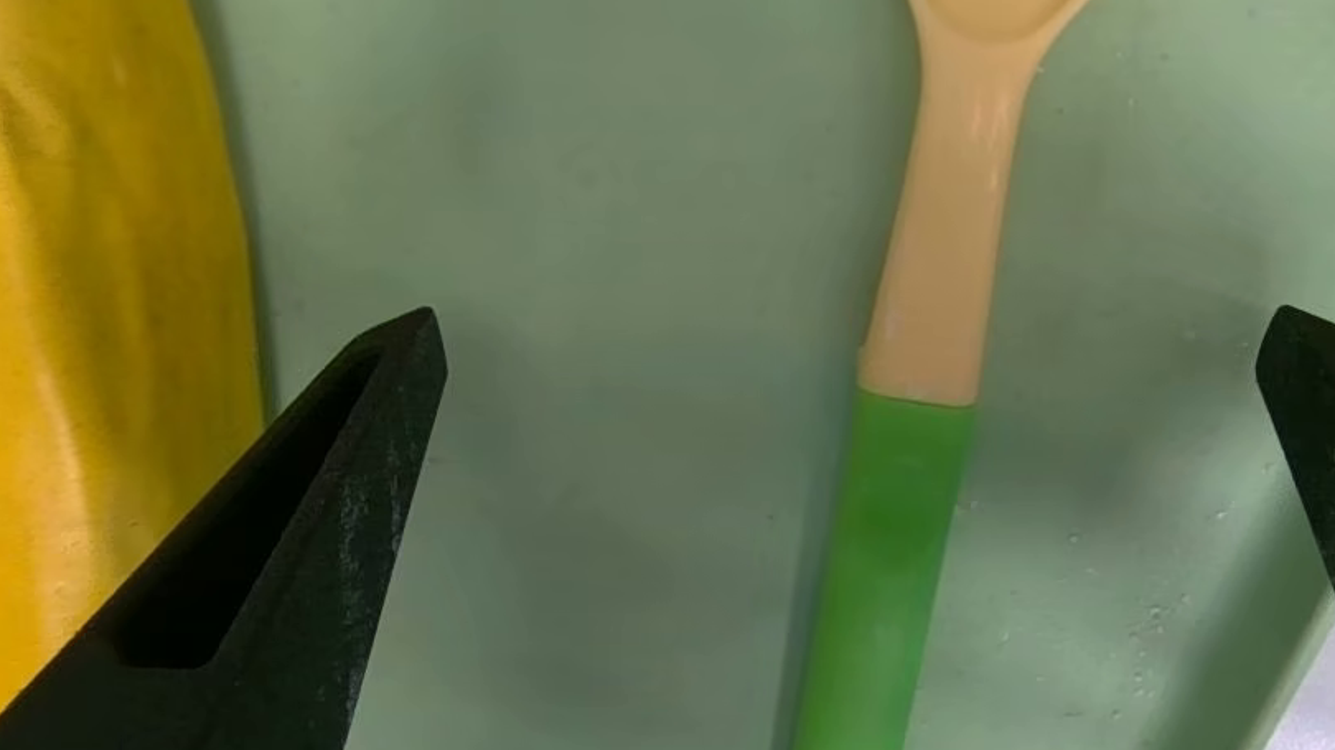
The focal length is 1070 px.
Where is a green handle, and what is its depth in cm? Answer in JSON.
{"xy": [904, 462], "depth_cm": 12.7}
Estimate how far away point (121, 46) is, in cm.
11.0
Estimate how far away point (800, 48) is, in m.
0.128
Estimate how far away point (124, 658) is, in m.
0.073
